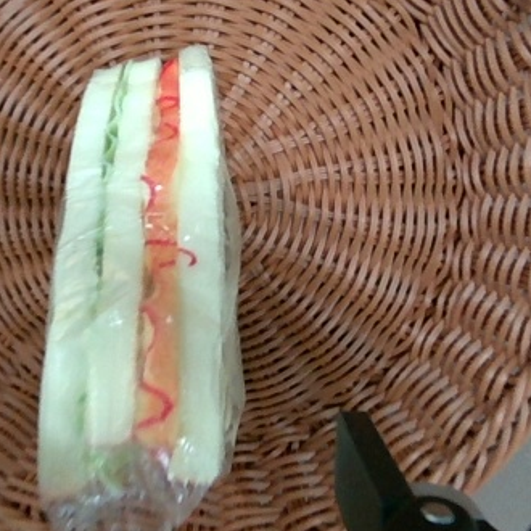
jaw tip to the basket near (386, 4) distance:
17 centimetres
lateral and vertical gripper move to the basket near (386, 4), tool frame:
8 centimetres to the right; 12 centimetres up
